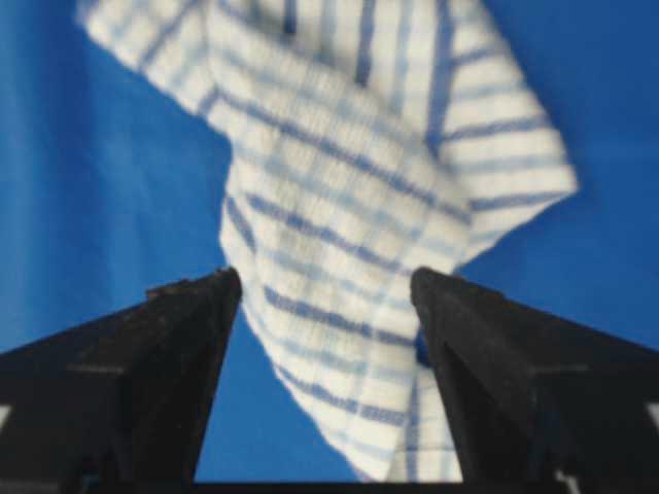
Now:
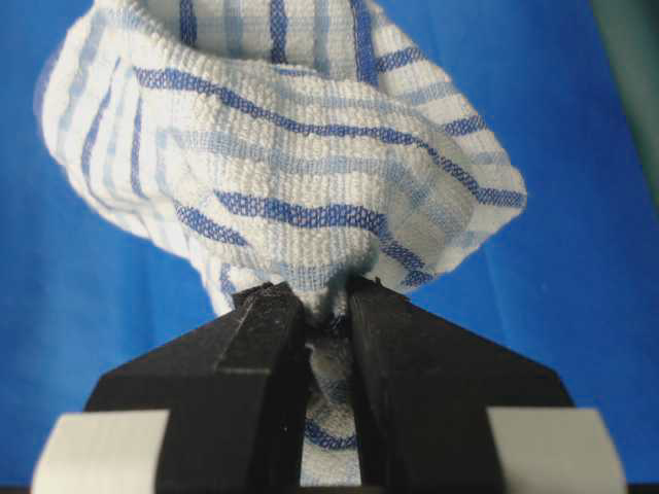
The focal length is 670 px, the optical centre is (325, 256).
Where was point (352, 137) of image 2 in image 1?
moved
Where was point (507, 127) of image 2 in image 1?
out of view
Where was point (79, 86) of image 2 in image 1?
out of view
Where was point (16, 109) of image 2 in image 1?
out of view
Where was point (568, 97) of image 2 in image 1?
out of view
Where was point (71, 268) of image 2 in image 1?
out of view
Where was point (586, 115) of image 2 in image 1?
out of view
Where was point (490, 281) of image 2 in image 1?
out of view
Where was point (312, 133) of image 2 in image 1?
moved
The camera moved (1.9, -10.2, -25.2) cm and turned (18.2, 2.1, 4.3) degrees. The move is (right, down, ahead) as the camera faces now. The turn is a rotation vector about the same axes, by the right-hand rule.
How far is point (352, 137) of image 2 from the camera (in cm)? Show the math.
Match in image 1: it moved, so can't triangulate
Estimated depth ≈ 13.6 cm
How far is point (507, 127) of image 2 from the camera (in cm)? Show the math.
Match in image 1: out of view, so can't triangulate
Estimated depth ≈ 58.5 cm
